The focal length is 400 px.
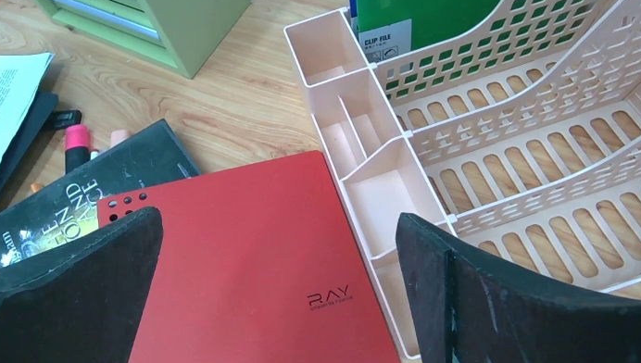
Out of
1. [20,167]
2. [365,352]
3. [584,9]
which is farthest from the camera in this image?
[20,167]

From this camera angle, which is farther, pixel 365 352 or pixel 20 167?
pixel 20 167

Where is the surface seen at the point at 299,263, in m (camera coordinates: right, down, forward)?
(-0.020, 0.076, 0.372)

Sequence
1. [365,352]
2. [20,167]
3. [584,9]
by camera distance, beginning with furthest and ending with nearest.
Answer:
1. [20,167]
2. [584,9]
3. [365,352]

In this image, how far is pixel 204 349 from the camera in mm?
329

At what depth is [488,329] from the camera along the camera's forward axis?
3.15 inches

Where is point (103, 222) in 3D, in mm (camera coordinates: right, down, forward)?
(-210, 40, 370)

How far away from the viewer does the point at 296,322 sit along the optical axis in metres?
0.347

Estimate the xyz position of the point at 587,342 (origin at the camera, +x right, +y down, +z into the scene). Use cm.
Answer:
(3.5, 2.1, 5.5)

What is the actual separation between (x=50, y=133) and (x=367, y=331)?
45.1cm

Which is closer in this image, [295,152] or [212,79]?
[295,152]

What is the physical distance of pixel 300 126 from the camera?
458mm

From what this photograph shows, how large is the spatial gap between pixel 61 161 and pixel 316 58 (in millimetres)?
334

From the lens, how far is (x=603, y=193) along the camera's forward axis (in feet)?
1.298

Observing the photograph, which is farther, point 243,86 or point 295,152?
point 243,86

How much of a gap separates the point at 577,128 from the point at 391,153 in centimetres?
21.6

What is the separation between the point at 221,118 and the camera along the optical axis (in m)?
0.471

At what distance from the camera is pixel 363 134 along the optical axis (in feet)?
1.379

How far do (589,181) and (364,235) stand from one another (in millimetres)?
197

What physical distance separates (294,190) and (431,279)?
0.299 metres

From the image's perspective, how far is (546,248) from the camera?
380 millimetres

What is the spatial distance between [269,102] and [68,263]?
0.403 metres

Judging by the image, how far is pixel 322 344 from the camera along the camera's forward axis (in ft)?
1.122
